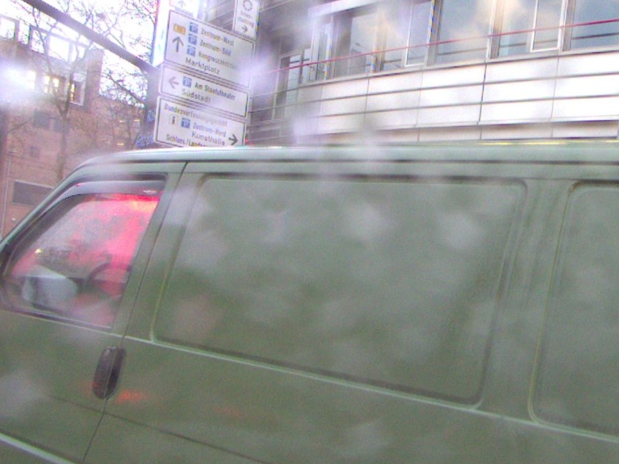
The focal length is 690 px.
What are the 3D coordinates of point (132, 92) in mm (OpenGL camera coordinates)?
(-3759, 2874, -16418)

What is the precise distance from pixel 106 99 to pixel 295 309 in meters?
15.5

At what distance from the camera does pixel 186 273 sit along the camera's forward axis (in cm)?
216

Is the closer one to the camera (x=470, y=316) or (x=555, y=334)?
(x=555, y=334)

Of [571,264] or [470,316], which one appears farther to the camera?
[470,316]

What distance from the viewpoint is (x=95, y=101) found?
16.2m

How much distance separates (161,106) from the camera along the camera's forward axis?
643 inches

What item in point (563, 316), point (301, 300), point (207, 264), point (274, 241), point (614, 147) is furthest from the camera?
point (207, 264)

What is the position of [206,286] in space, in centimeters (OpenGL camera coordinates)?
(-29, -16, -209)

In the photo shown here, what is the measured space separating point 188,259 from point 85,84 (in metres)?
14.9

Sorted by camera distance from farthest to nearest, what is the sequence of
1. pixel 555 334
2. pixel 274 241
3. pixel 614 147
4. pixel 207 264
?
pixel 207 264, pixel 274 241, pixel 614 147, pixel 555 334

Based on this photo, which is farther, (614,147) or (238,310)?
(238,310)

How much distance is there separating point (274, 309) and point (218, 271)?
0.34m

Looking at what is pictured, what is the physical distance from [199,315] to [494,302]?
1002mm

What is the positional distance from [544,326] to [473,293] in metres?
0.17

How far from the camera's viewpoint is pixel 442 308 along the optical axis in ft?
4.75

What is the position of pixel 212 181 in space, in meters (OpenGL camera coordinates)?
(-0.28, 0.14, -2.21)

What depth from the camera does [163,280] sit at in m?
2.17

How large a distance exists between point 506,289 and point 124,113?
1588 cm

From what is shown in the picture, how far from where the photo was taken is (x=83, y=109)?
16.2 metres

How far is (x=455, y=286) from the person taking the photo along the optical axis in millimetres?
1450

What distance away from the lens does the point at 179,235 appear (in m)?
2.23

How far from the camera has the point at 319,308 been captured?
1.64 meters
